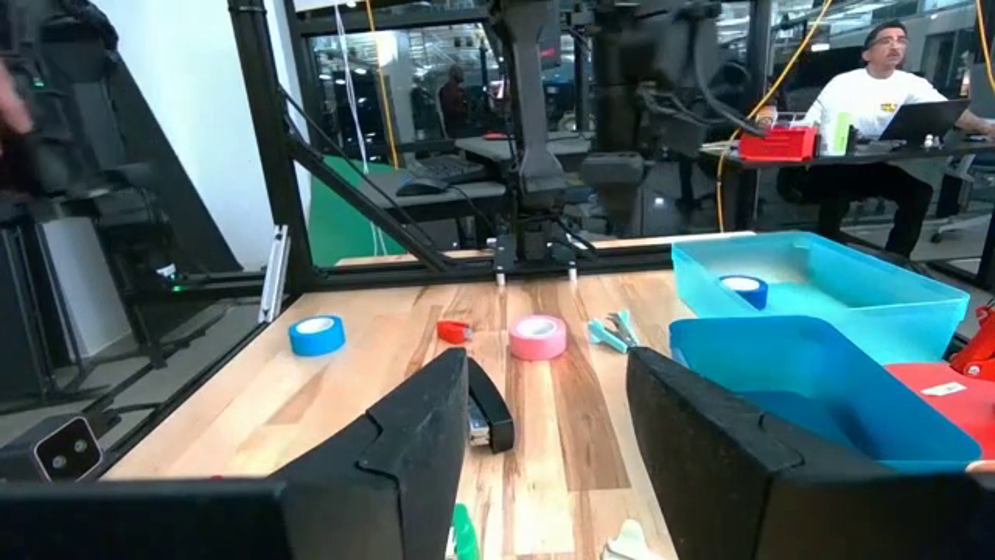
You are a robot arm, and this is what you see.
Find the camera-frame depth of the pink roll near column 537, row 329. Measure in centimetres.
Depth: 54.7 cm.
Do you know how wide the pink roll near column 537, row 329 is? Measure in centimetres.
5.8 cm wide.
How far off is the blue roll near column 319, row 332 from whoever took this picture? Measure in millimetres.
Estimated at 562 mm.
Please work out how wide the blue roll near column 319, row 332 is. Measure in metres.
0.059 m
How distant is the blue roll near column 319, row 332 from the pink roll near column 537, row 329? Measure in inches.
Just about 9.6 in.
